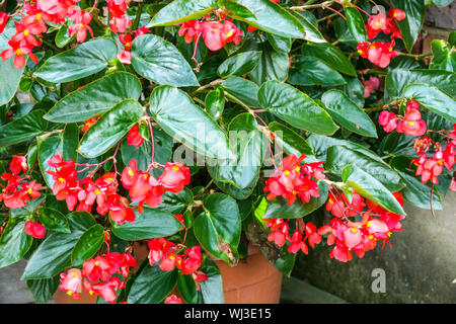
[request] Length of the green leaf located at (95, 97)?
Options: 2.3in | 16.6in | 4.4in | 8.5in
[reply] 4.4in
[request] Which object lies further away from the lens, the terracotta pot located at (234, 279) or the green leaf located at (95, 97)?
Options: the terracotta pot | the green leaf
[reply] the terracotta pot
[request] What would the terracotta pot located at (234, 279) measure tip to tip?
Options: 69.9in | 13.4in | 23.3in | 40.3in
[reply] 13.4in
[request] How far back from the lens is the flower cluster located at (98, 276)?
Options: 9.1in | 64.0in | 33.4in | 17.4in
[reply] 33.4in
[request] Longest side of the flower cluster located at (98, 276) — how long?
Options: 3.7in | 5.7in
[reply] 3.7in
